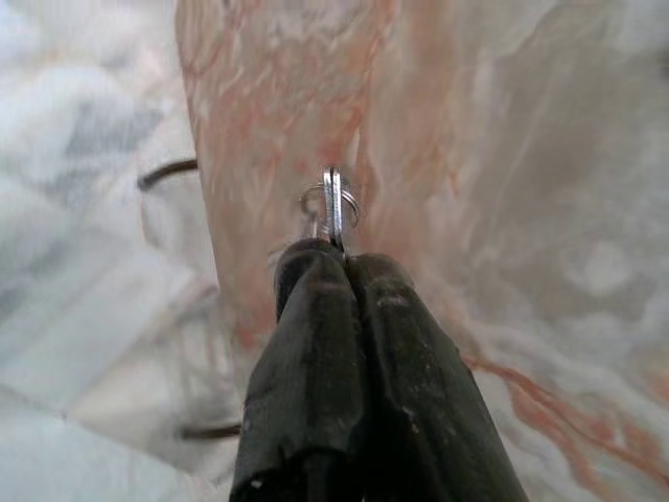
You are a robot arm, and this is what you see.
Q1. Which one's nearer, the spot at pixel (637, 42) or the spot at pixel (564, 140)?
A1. spot at pixel (637, 42)

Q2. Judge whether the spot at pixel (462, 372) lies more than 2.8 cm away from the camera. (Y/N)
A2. Y

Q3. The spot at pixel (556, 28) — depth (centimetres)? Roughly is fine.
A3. 20

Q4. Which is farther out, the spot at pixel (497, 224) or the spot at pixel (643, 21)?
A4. spot at pixel (497, 224)

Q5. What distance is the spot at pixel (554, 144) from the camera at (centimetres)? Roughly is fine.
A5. 21

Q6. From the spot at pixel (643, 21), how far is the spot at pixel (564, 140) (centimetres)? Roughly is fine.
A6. 5

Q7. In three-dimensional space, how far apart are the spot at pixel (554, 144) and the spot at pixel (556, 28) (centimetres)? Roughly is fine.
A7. 5

